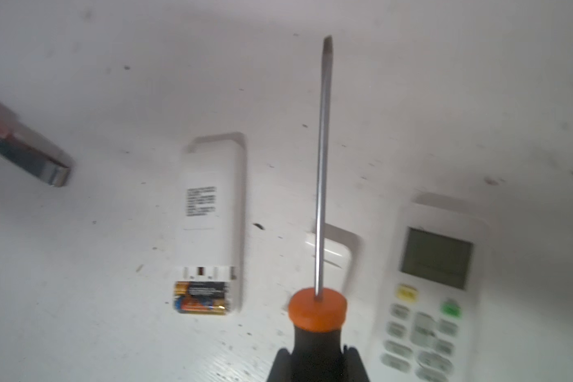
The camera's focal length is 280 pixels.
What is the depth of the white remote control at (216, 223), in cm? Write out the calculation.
Real size ~ 5.1 cm
Edge pixels: (178, 222), (245, 225)
Size in pixels = sqrt((245 - 178)**2 + (225 - 222)**2) = 67 px
Distance from the camera = focal length * real size / size in pixels = 280 * 5.1 / 67 = 21.3 cm
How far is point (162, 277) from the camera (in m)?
0.23
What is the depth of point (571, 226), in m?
0.17
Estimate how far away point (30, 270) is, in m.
0.27
